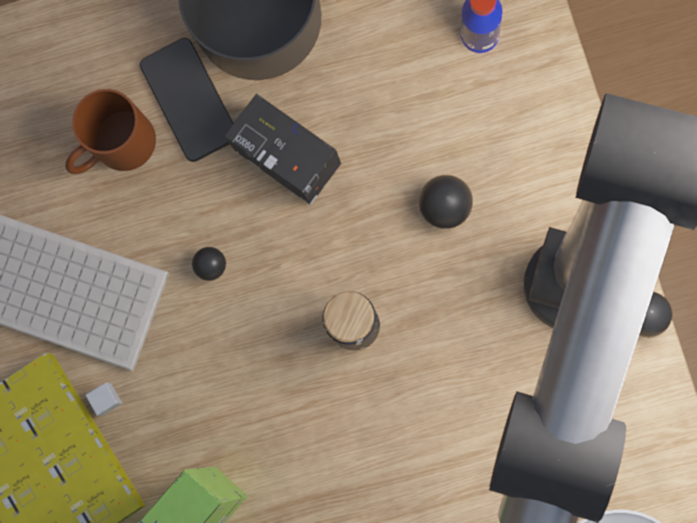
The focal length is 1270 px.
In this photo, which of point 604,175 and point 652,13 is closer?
point 604,175

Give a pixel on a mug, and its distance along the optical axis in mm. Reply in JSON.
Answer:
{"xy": [109, 131], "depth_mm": 1623}

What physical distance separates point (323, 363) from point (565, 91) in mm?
455

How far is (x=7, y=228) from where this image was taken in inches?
63.01

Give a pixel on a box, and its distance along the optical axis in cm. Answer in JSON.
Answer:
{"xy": [283, 149], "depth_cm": 152.5}

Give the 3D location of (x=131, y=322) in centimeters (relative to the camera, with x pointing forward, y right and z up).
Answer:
(157.1, -26.9, -7.6)

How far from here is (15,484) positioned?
154.0cm

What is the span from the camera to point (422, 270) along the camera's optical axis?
5.153ft

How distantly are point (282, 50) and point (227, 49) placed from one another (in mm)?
122

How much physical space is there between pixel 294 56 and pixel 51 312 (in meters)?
0.440

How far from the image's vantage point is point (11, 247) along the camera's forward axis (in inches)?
62.95

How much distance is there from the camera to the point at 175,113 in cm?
161.5

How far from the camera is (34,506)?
5.035 ft

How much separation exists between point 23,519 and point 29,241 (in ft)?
1.125

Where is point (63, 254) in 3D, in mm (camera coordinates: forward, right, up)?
(1590, -359, 9)

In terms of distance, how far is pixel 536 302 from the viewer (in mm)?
1454

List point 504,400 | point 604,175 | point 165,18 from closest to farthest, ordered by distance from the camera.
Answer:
1. point 604,175
2. point 504,400
3. point 165,18

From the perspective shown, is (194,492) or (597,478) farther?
(194,492)

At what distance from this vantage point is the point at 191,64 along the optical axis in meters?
1.623
